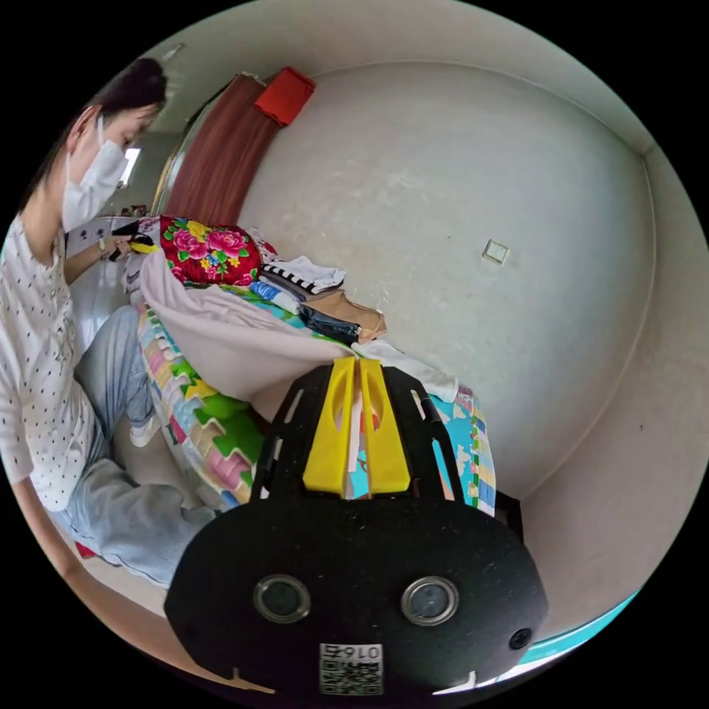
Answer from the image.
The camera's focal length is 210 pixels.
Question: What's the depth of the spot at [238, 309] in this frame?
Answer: 87.9 cm

